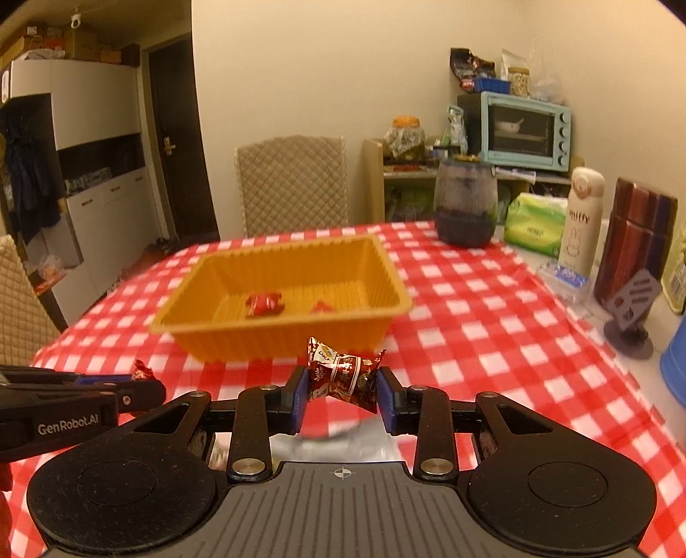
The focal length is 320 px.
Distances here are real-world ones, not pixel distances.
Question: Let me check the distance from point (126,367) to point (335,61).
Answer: 141 cm

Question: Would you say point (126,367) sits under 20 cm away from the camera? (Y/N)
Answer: N

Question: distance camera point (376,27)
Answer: 106 cm

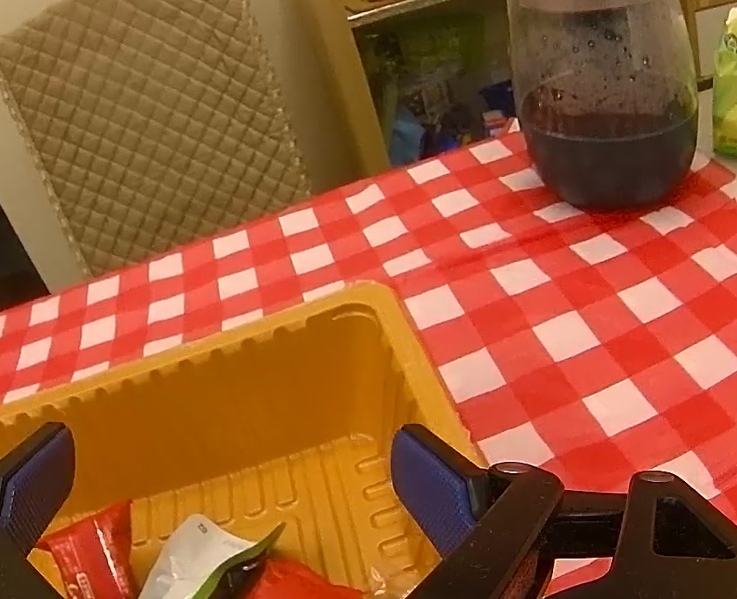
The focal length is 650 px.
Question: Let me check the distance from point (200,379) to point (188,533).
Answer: 7 cm

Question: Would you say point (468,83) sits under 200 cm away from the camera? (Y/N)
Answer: Y

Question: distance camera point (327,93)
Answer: 124 cm

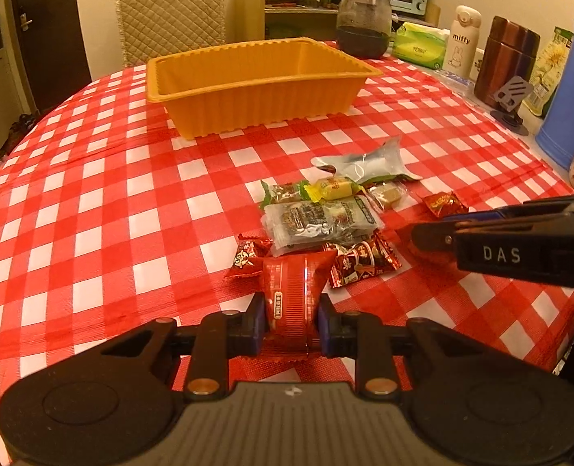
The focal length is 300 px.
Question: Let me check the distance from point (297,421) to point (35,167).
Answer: 43 cm

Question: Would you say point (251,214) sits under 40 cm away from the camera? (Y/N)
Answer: Y

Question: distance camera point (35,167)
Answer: 29 cm

